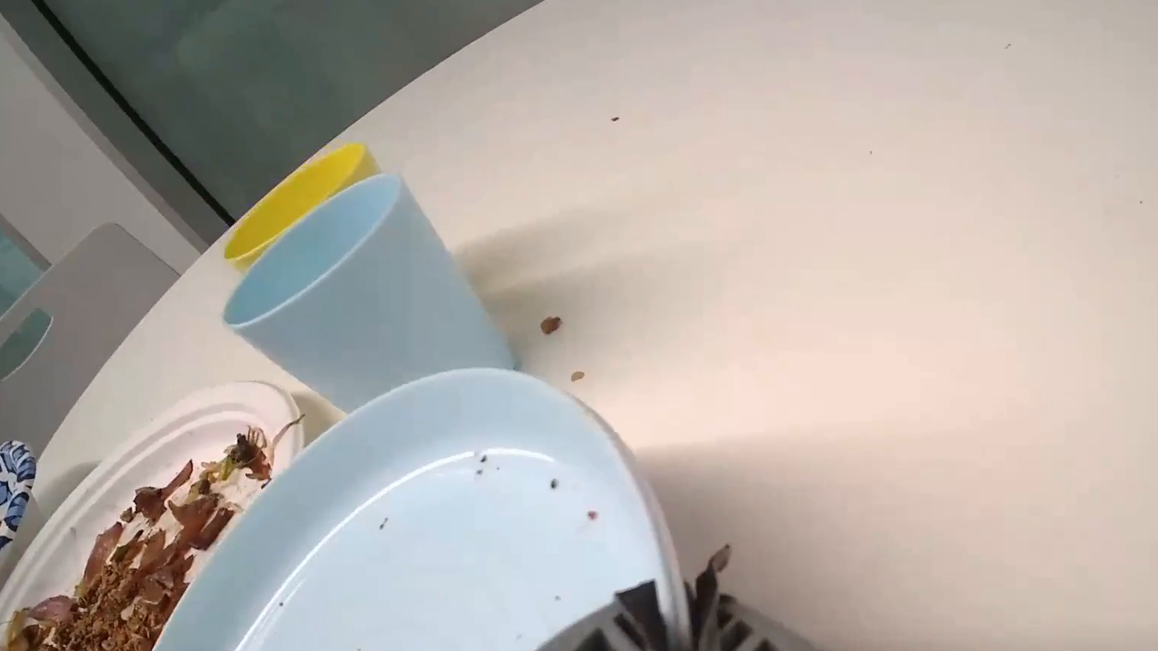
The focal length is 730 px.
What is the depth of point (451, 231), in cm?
42.2
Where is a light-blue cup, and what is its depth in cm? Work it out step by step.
Location: (360, 298)
Edges: (287, 369), (455, 261)
Size in the image = √((455 - 287)² + (369 - 261)²) = 200 px
Real size ≈ 6.5 cm
Depth = focal length × real size / size in the image = 730 × 6.5 / 200 = 23.7 cm
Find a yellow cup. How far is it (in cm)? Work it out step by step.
Location: (287, 195)
Edges: (224, 253), (366, 148)
Size in the image = √((366 - 224)² + (253 - 148)²) = 177 px
Real size ≈ 7.7 cm
Depth = focal length × real size / size in the image = 730 × 7.7 / 177 = 31.8 cm
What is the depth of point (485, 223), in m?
0.41
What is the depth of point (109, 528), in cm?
36.0
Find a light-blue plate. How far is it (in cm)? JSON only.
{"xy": [387, 583], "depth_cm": 20.1}
